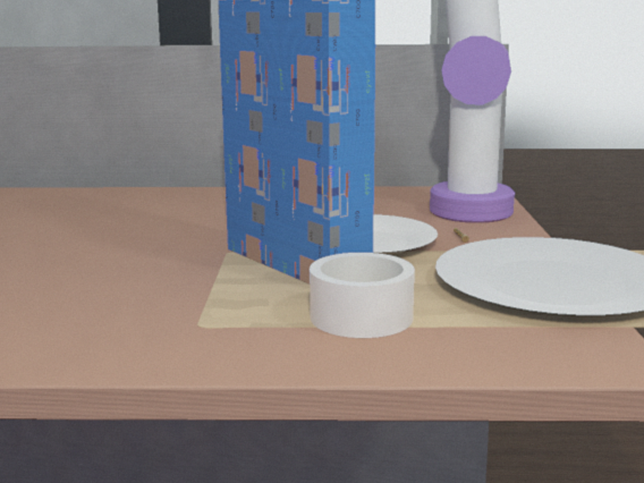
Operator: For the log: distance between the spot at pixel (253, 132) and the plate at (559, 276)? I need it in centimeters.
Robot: 36.0
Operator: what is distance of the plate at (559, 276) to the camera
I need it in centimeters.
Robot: 84.1
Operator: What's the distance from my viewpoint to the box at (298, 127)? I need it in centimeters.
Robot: 79.6
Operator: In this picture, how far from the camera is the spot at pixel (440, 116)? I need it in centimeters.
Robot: 131.4
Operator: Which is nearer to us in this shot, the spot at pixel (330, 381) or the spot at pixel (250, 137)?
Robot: spot at pixel (330, 381)
